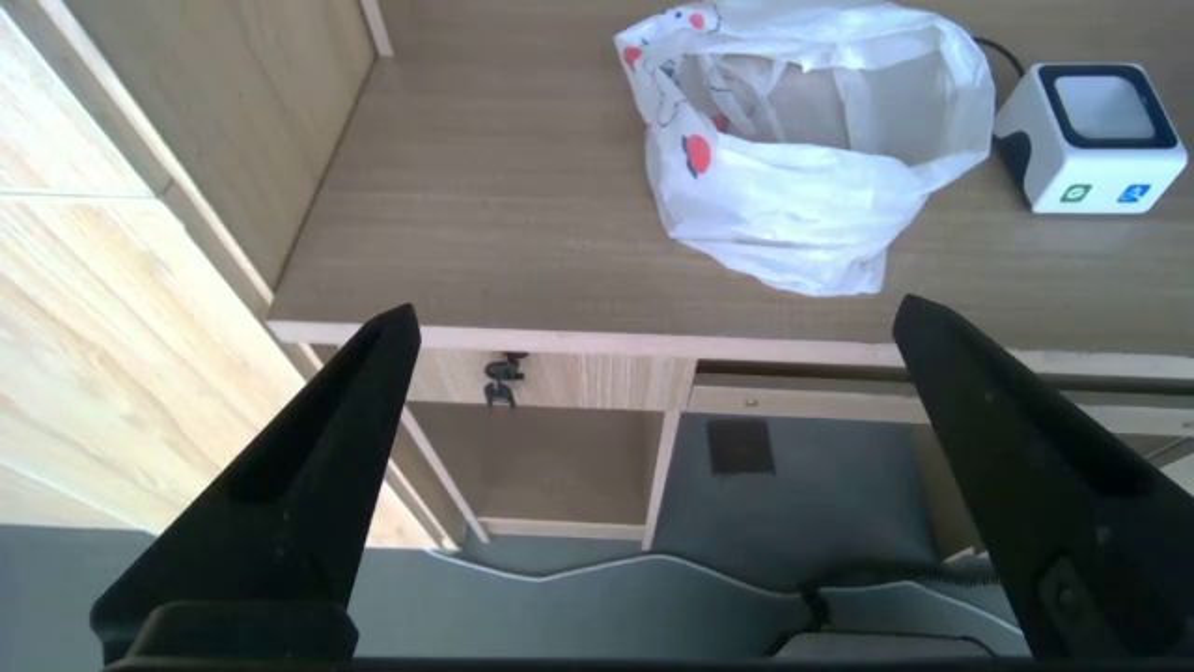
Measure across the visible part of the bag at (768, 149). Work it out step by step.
Real size ≈ 25.4 cm
Edge pixels: (646, 149), (987, 149)
Apparent size = 987 - 646 = 341 px
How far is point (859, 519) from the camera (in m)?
1.059
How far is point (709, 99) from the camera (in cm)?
54.2
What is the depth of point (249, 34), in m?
0.410
